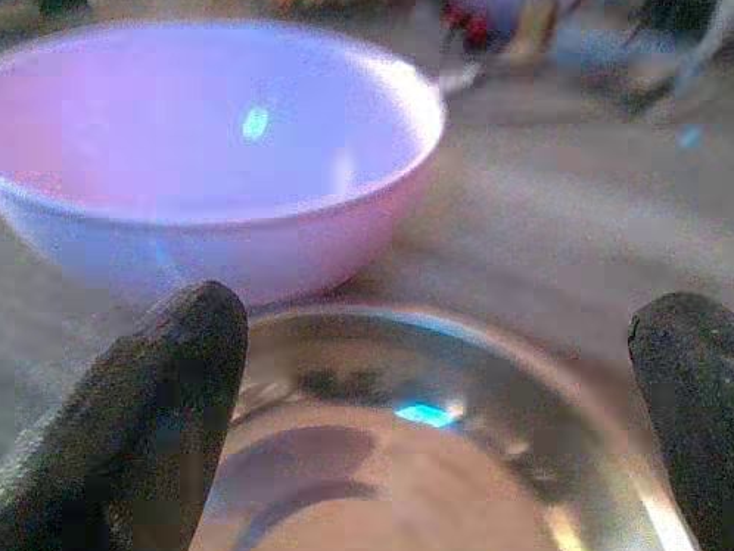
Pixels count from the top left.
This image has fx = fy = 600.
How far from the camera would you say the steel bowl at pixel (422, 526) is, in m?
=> 0.135 m
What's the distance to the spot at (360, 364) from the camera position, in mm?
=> 162 mm
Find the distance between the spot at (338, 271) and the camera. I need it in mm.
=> 169 mm
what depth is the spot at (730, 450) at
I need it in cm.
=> 7.0 cm
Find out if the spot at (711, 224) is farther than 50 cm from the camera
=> Nope
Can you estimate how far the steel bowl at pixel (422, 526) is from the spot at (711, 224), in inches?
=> 7.7 in
